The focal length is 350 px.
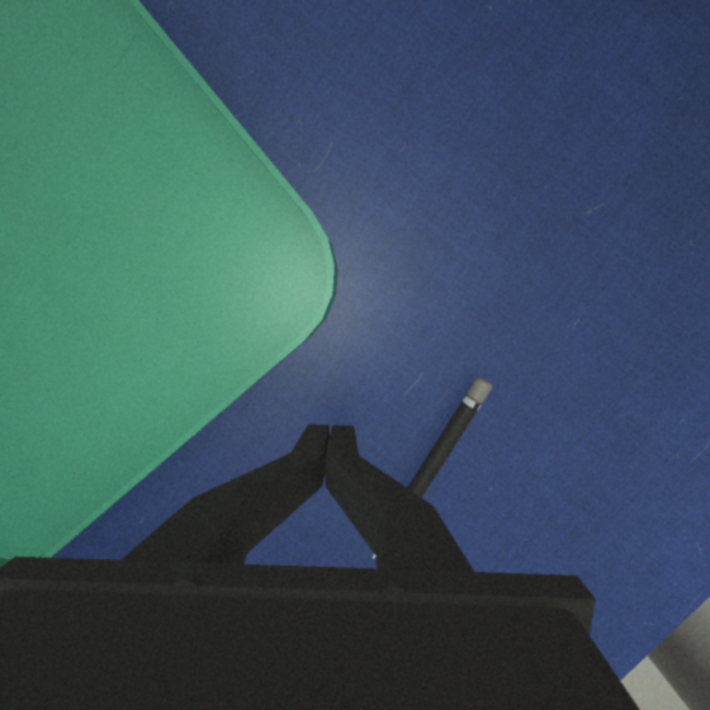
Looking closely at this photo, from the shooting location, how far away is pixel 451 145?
0.449ft

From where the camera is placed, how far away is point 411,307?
147 mm

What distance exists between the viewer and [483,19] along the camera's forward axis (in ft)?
0.427

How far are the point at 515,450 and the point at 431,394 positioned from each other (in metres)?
0.045

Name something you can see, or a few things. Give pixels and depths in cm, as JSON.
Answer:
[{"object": "pen", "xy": [450, 436], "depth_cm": 14.7}]

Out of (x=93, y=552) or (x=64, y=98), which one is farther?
(x=93, y=552)

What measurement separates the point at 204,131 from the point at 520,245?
131 millimetres

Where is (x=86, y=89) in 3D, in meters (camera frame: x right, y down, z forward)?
(-0.103, -0.102, 0.136)

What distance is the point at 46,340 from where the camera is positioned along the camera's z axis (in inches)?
5.97

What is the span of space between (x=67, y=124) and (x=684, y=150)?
23.7 centimetres

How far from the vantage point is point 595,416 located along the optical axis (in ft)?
0.496

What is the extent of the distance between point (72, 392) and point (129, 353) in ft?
0.106

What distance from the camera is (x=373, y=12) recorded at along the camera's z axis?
13.1 centimetres

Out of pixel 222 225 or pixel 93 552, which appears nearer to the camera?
pixel 222 225

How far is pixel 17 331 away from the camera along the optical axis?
0.151 meters

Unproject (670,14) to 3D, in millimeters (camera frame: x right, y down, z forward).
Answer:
(114, -123, 128)

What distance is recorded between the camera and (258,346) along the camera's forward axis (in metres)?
0.149
